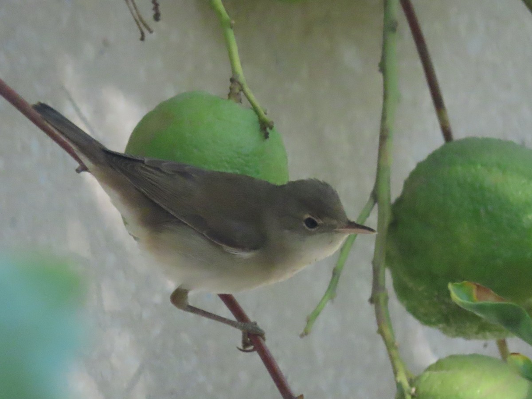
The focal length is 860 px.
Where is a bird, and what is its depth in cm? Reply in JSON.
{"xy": [213, 220], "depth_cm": 32.3}
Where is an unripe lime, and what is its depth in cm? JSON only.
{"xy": [209, 138], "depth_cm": 29.6}
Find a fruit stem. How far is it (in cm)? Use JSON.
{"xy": [338, 267], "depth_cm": 30.1}
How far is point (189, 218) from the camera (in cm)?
32.2
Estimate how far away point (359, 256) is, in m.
0.44
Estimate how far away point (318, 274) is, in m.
0.43
